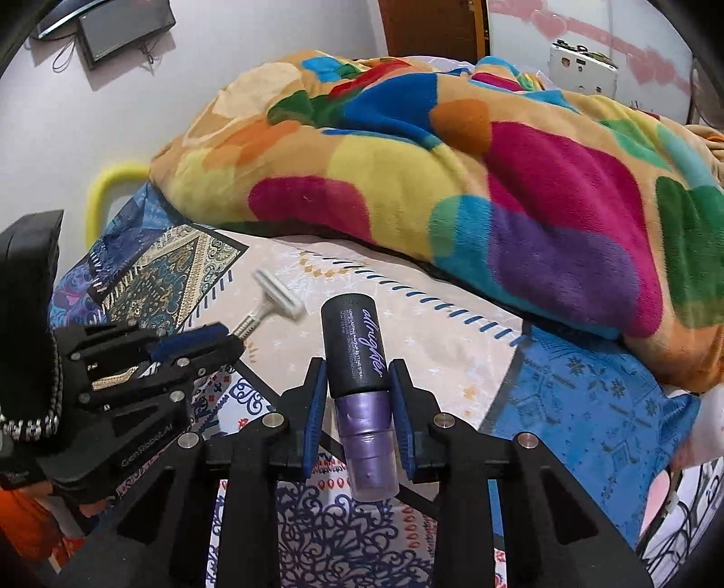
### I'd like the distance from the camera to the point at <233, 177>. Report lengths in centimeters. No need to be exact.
27 centimeters, roughly.

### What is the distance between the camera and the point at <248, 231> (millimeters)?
About 296 millimeters.

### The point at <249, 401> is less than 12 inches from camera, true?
Yes

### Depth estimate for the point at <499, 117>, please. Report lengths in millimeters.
It's about 170 millimeters away.

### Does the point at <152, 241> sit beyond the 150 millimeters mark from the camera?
Yes

